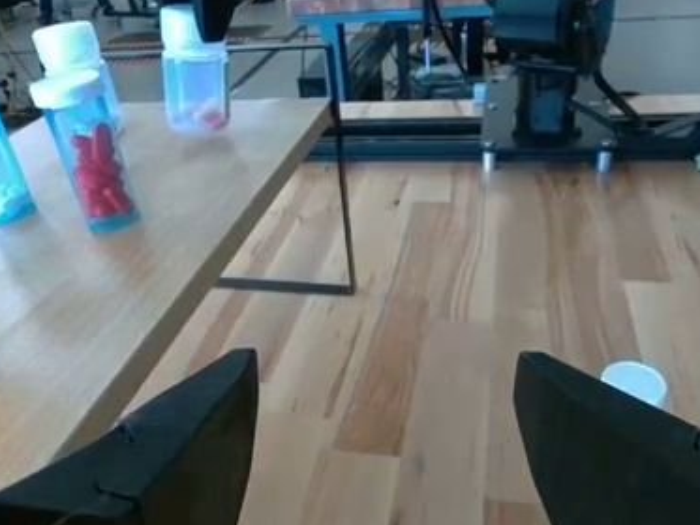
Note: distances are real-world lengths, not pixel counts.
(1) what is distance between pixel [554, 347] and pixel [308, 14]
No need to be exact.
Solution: Roughly 1424 millimetres.
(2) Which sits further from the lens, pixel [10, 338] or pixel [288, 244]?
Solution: Pixel [288, 244].
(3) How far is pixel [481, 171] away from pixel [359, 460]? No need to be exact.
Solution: Roughly 363 millimetres.
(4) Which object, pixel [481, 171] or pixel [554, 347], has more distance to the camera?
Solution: Pixel [481, 171].
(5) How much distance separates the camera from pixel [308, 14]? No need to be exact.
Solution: Roughly 1597 millimetres.
